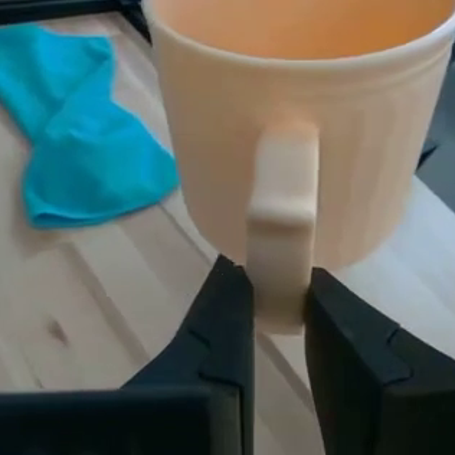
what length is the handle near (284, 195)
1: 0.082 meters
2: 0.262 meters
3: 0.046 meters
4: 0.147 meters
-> 3
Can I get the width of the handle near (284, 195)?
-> 0.013 meters
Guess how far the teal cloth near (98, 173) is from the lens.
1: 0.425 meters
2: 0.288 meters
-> 1
